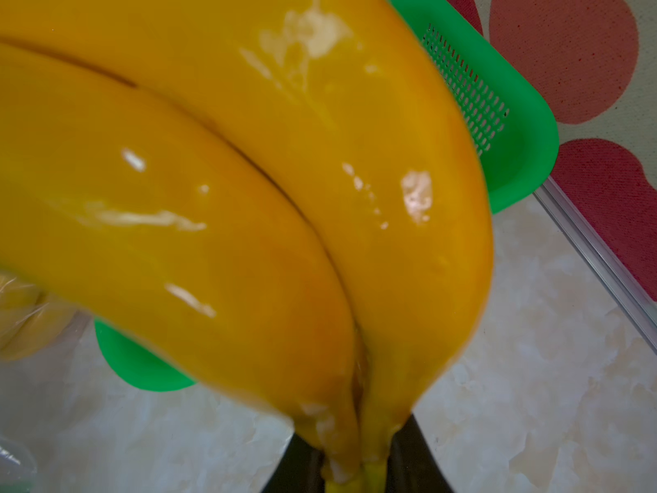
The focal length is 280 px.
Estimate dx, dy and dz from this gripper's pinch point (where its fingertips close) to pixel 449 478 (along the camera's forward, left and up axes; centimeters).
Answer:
(12.9, -9.3, -13.1)

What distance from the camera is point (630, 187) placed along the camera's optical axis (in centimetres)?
24.5

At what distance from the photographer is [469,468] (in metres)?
0.224

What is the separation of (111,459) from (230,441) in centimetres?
11.3

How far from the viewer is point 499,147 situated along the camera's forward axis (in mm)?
242

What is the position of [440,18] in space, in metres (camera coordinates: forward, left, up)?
(0.253, -0.109, 0.206)

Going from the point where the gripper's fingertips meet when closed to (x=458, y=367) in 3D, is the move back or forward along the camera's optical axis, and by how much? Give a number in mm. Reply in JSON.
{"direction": "forward", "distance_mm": 153}

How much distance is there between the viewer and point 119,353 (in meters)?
0.203

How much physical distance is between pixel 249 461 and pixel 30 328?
24.0 centimetres

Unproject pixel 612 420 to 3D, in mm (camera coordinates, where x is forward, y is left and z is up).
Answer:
(216, -240, -137)

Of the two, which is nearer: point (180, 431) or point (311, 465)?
point (311, 465)

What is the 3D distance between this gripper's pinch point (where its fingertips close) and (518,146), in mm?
231

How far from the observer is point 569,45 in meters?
0.245

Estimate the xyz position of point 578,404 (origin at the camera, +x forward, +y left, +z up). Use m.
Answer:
(0.223, -0.217, -0.127)

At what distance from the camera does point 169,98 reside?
51 mm

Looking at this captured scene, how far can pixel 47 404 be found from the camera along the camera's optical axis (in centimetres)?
30.5

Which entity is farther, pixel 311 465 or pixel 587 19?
pixel 587 19

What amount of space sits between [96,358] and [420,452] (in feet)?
1.203

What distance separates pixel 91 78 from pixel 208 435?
296 millimetres

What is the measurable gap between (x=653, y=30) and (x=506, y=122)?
0.112 meters

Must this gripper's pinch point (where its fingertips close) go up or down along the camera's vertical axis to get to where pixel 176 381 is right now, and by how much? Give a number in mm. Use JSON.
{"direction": "down", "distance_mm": 34}

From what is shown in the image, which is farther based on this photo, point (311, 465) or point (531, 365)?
point (531, 365)

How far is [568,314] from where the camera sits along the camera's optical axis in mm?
245

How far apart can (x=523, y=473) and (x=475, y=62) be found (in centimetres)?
33.2

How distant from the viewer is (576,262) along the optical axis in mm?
257
